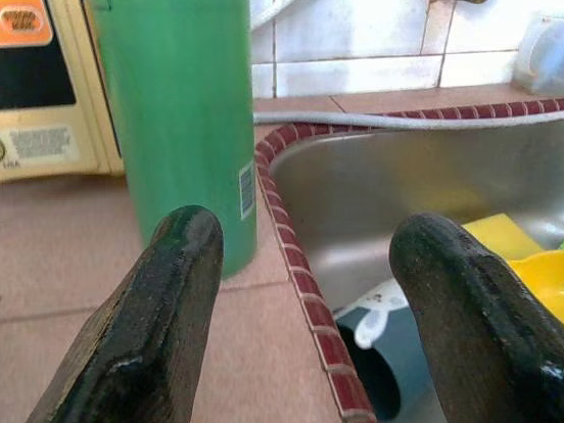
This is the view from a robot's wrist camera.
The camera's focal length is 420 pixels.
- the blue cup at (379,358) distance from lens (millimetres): 272
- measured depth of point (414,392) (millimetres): 272
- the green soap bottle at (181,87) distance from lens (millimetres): 147
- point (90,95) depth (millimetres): 216
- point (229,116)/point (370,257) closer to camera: point (229,116)
